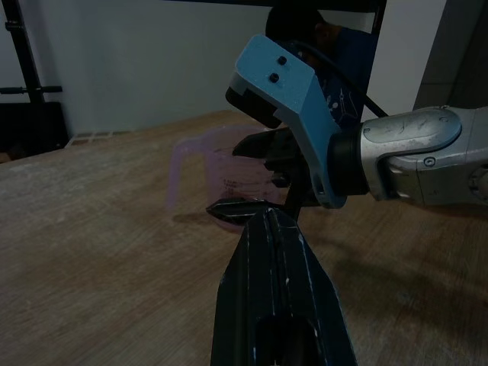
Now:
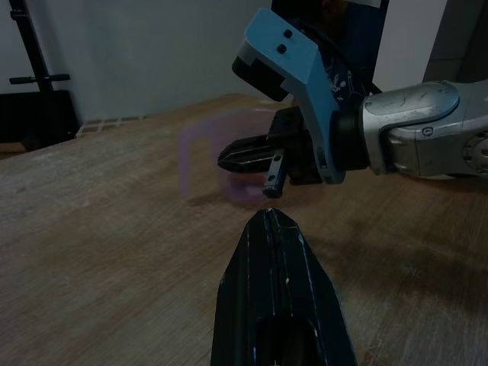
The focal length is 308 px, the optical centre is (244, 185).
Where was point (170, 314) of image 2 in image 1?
[142, 347]
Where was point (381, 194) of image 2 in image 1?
[375, 217]
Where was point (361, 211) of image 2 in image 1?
[354, 234]
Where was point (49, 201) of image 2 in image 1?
[20, 215]
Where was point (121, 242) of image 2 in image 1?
[95, 263]
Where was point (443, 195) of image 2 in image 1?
[438, 220]
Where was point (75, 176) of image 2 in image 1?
[53, 189]
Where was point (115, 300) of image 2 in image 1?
[81, 329]
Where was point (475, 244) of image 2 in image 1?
[474, 273]
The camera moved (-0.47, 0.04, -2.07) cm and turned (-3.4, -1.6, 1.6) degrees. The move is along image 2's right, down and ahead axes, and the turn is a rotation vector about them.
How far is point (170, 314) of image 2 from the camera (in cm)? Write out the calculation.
In image 1: (142, 347)
Lens distortion: small
Without the rotation = (142, 347) rotated by (3.4, 1.6, -1.6) degrees = (158, 326)
Disparity in x = 158 - 170 = -12 px
Pixels from centre = 158 - 244 = -86 px
Depth = (focal length * move right - pixels from centre * move ahead) / disparity = (308 * (-0.47) - (-86) * (-2.07)) / (-12) = (-144.76 - 178.02) / (-12) = -322.78 / (-12) = 26.9 cm
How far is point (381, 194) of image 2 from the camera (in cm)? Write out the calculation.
In image 1: (375, 217)
Lens distortion: small
Without the rotation = (375, 217) rotated by (3.4, 1.6, -1.6) degrees = (385, 195)
Disparity in x = 385 - 381 = 4 px, too small to triangulate
Depth ≈ 42.6 cm
